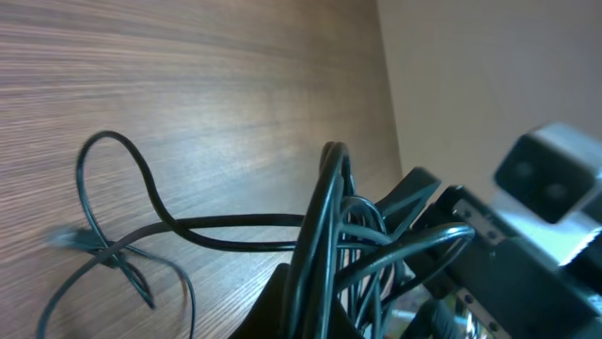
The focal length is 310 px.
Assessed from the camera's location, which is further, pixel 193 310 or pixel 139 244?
pixel 193 310

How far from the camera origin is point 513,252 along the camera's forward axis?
165 mm

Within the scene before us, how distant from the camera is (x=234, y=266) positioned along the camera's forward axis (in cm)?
35.3

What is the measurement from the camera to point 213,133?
0.340 metres

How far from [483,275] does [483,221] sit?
0.105ft

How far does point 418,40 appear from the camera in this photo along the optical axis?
822 mm

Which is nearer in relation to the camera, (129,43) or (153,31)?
(129,43)

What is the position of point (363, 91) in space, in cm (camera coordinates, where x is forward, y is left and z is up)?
(70.6, -14.3, 18.1)

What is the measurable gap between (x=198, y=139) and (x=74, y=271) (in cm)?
15.7

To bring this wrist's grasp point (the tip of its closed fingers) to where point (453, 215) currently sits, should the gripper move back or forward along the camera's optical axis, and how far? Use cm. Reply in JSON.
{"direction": "forward", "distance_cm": 10.2}

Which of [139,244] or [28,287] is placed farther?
[139,244]

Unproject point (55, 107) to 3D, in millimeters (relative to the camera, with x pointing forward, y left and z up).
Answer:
(221, 181, 46)

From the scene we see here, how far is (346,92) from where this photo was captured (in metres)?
0.634

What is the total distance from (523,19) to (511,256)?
77.2 centimetres

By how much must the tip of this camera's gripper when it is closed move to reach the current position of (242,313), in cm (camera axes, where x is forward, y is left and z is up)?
(26.3, 6.9, -13.4)

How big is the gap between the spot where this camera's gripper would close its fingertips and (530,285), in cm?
14.2

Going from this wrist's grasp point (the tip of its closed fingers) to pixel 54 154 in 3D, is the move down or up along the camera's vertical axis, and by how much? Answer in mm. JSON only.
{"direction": "up", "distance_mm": 45}

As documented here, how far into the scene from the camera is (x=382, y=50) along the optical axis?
845mm

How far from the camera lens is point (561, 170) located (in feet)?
0.498

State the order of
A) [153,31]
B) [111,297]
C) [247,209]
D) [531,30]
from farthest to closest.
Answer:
[531,30] > [247,209] > [153,31] > [111,297]

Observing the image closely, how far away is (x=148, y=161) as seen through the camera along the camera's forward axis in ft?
0.908

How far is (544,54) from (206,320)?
86.7cm

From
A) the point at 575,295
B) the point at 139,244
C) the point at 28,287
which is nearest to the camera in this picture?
the point at 575,295

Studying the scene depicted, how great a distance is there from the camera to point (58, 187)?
220 mm

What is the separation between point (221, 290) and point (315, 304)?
30.3 centimetres

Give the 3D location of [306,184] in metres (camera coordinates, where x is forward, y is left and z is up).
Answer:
(0.488, -0.007, -0.022)
